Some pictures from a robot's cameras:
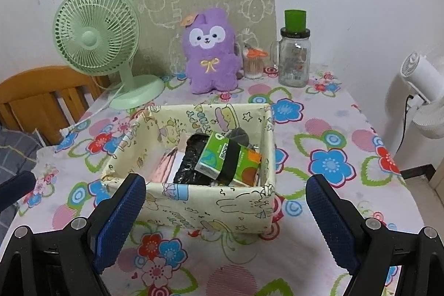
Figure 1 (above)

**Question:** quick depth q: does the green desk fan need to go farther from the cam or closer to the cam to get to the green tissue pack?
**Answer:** Closer.

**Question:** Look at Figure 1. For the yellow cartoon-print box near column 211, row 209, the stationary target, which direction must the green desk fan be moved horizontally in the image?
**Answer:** Right.

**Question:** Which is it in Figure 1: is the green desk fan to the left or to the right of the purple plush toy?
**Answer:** Left.

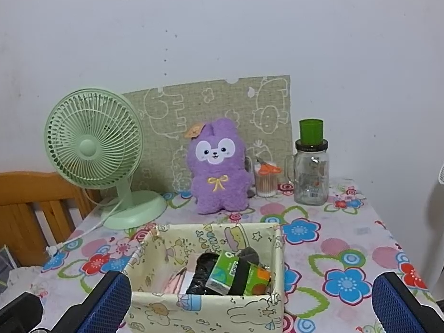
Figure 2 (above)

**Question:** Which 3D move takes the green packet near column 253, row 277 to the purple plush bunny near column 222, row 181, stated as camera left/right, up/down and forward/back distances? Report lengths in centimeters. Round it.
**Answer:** 7 cm to the left, then 13 cm up, then 28 cm forward.

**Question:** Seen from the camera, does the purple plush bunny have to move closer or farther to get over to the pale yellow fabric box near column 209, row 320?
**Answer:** Closer.

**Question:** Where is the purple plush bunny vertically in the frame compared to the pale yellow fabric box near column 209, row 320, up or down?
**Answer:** Up.

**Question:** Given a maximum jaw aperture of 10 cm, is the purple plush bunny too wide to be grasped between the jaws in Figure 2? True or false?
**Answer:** True.

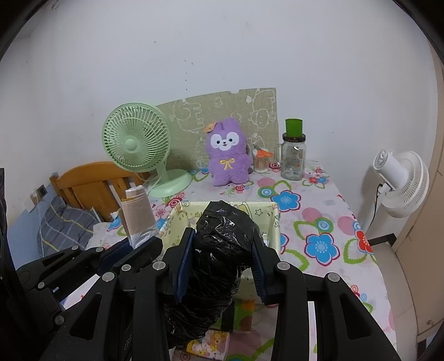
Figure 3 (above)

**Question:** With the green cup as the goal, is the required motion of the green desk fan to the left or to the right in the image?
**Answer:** Right.

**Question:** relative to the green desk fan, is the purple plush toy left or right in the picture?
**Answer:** Right.

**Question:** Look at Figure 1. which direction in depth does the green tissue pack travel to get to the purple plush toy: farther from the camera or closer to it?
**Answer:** Farther.

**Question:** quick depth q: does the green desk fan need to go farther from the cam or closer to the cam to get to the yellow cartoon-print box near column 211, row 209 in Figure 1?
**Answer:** Closer.

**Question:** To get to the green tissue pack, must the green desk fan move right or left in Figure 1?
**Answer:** Right.

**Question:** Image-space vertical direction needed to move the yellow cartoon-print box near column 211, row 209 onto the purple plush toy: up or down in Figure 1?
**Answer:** Up.

